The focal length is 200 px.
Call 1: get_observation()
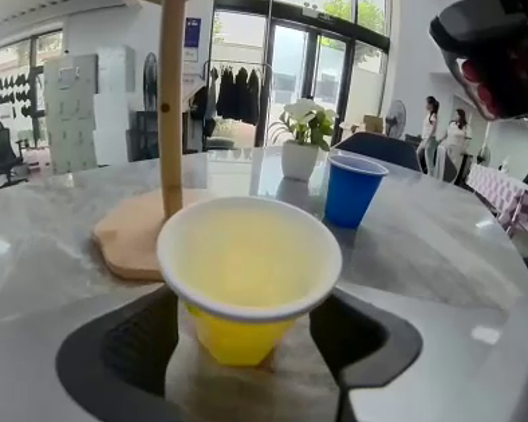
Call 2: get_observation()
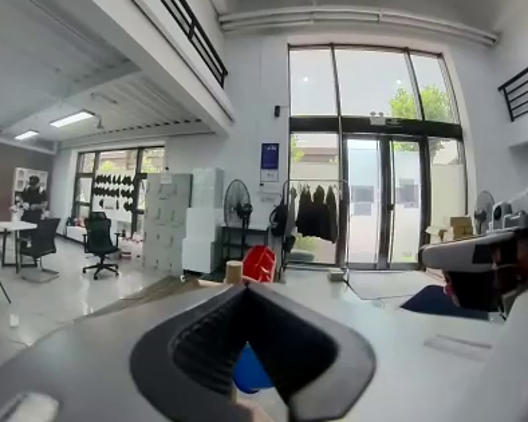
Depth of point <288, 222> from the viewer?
About 3.2 m.

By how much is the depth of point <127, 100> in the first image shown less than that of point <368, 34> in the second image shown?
1.0 m.

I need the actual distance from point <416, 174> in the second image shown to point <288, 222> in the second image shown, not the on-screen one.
About 2.7 m.

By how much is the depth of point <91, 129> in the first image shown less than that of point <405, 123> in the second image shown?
1.2 m.

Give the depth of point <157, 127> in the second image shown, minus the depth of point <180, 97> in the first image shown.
3.5 m.

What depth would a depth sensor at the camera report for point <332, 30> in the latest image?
About 3.2 m.

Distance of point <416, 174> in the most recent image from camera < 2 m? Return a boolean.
False

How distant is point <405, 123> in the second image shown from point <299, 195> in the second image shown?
About 2.6 m.

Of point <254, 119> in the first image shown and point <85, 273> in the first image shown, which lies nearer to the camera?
Point <85, 273> in the first image shown.

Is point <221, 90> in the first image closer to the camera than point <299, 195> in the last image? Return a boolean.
True

